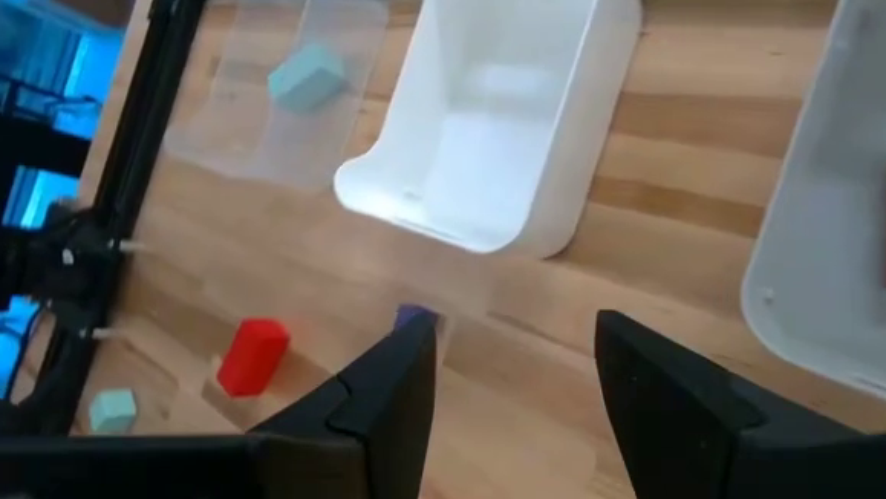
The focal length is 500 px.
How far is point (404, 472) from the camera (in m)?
0.077
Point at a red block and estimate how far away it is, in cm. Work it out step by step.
Pixel: (259, 346)
Endpoints: (234, 395), (272, 320)
Span in the image = √((272 − 234)² + (395 − 320)²) = 84 px
Actual span ≈ 6.7 cm
Depth = focal length × actual span / span in the image = 500 × 6.7 / 84 = 39.9 cm
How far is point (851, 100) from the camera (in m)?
0.246
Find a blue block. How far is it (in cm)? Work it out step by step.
Pixel: (306, 81)
Endpoints: (275, 101), (340, 57)
Span in the image = √((340 − 275)² + (101 − 57)²) = 78 px
Actual span ≈ 6.6 cm
Depth = focal length × actual span / span in the image = 500 × 6.6 / 78 = 42.3 cm
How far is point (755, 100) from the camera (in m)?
0.271
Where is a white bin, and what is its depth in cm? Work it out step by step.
Pixel: (473, 175)
Endpoints: (406, 62), (608, 129)
Span in the image = √((608 − 406)² + (129 − 62)²) = 213 px
Actual span ≈ 14.1 cm
Depth = focal length × actual span / span in the image = 500 × 14.1 / 213 = 33.1 cm
